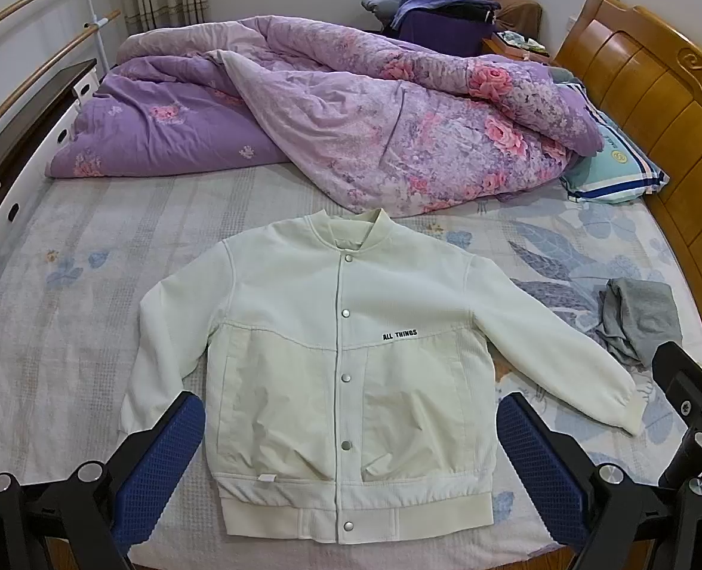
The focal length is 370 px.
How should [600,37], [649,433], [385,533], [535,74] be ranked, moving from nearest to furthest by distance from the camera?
[385,533]
[649,433]
[535,74]
[600,37]

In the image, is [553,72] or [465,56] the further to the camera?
[465,56]

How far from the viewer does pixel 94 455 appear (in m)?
0.481

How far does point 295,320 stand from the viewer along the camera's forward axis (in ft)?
2.115

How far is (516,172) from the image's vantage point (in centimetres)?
79.2

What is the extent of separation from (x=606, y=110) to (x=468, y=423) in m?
1.333

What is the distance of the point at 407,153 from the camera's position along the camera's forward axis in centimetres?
80.7

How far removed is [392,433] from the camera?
1.779 ft

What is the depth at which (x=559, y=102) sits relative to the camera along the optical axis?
722mm

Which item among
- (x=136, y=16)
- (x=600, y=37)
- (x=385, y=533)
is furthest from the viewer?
(x=136, y=16)

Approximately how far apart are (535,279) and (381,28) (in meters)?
2.740

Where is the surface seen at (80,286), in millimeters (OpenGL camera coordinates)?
(-603, 0, -657)

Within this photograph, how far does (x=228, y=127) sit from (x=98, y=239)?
1.414 ft

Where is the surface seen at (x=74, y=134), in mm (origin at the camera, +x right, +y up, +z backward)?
(-876, 484, -843)

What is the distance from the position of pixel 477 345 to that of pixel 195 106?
956 mm

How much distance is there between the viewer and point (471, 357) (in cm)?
61.7

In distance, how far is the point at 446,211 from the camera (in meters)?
0.839

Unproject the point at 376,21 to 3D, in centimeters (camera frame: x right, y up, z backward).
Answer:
(21.3, 217.0, -244.7)

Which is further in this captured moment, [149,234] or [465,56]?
[465,56]

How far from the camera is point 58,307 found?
0.623 m

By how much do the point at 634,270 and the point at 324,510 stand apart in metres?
0.955

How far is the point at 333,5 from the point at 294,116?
2376 mm

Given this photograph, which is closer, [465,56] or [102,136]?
[102,136]
